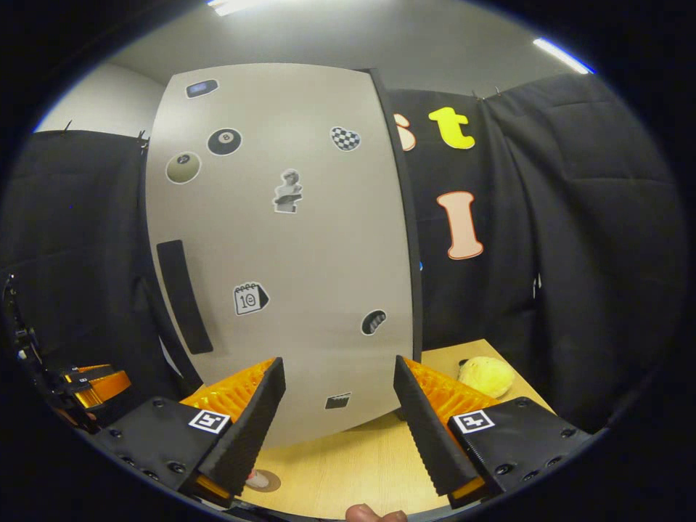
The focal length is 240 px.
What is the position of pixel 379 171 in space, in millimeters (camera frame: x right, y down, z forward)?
(46, -148, 317)

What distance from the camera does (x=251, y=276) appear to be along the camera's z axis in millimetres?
248

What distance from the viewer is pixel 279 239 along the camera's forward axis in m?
0.262

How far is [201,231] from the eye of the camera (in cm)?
21.3

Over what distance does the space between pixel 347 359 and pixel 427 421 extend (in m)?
0.272

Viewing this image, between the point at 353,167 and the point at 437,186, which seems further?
the point at 437,186

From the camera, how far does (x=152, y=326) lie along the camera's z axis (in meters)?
0.688

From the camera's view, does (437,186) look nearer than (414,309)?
No

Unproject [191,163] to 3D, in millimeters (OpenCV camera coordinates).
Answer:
(-173, -125, 197)

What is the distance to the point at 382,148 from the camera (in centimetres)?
31.7

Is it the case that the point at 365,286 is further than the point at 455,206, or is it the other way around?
the point at 455,206

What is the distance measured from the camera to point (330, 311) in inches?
11.99

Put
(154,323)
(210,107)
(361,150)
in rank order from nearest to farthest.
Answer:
(210,107), (361,150), (154,323)

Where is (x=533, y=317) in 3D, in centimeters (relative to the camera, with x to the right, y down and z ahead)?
(82.1, 27.5, 76.4)

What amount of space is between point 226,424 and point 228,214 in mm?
229

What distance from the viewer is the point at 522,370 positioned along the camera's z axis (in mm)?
751

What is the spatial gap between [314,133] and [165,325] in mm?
979

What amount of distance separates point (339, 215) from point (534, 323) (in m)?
1.028

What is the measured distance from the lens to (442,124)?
843 millimetres

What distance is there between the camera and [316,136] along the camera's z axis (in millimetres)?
270

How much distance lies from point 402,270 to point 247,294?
22.6cm

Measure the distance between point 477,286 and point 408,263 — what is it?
688 mm

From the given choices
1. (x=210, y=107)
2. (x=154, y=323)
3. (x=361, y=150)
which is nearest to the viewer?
(x=210, y=107)
